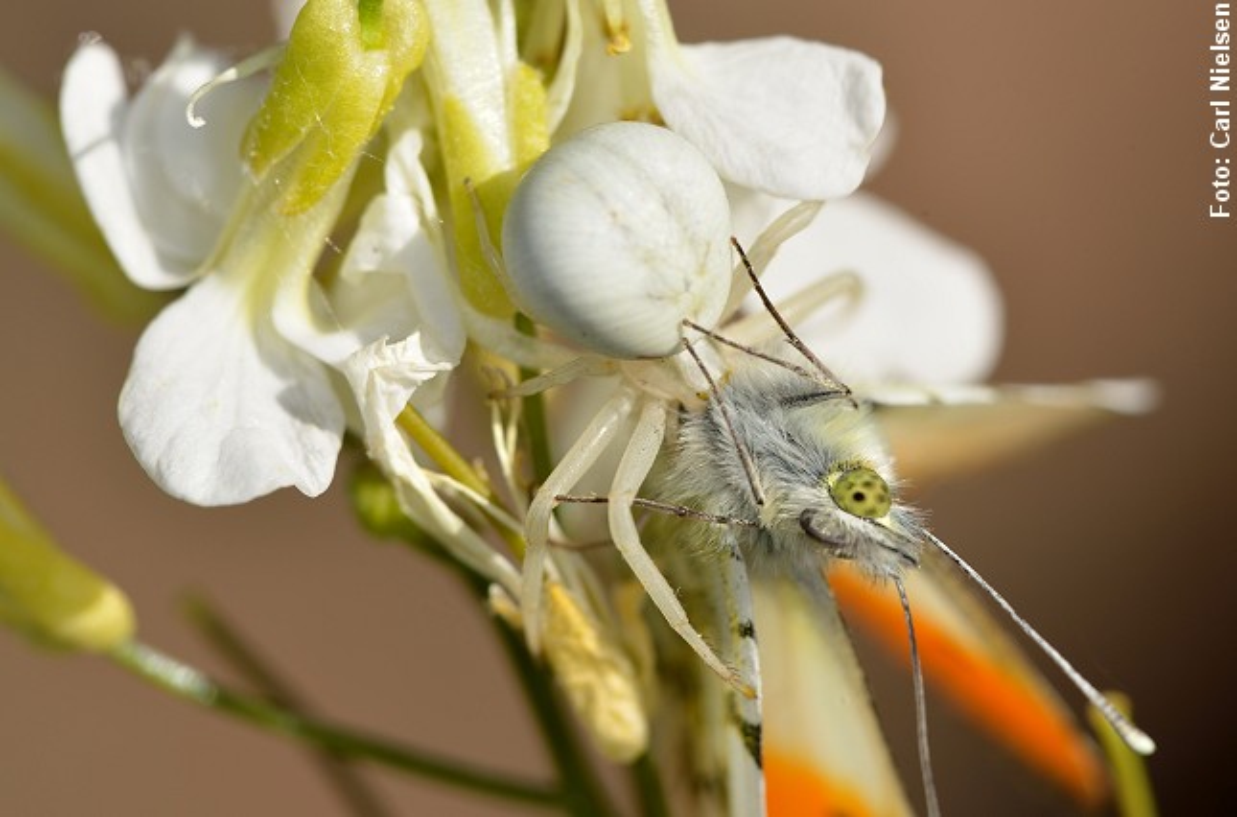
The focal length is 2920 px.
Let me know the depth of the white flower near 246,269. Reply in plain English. Its depth is about 0.07 m.
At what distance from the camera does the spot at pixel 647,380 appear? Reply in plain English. It's roughly 0.07 m from the lens.
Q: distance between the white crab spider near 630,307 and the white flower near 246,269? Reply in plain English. About 0.01 m, straight-line.
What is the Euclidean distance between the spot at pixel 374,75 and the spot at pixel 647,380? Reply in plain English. 0.01 m
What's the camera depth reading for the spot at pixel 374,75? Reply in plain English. Roughly 0.06 m from the viewpoint.
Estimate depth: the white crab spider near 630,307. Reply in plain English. It's roughly 0.06 m from the lens.
